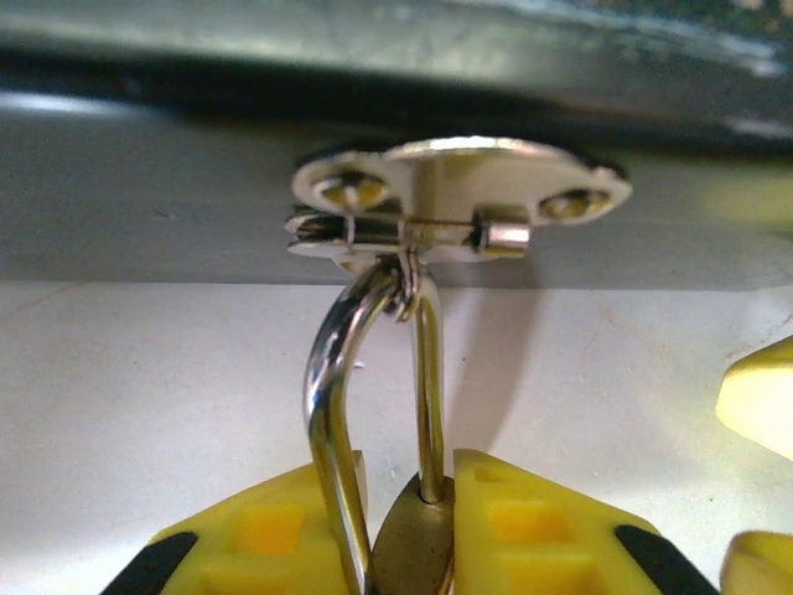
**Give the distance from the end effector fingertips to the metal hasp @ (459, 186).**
0.064 m.

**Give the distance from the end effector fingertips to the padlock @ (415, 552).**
0.017 m.

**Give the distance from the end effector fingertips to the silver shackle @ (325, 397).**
0.041 m.

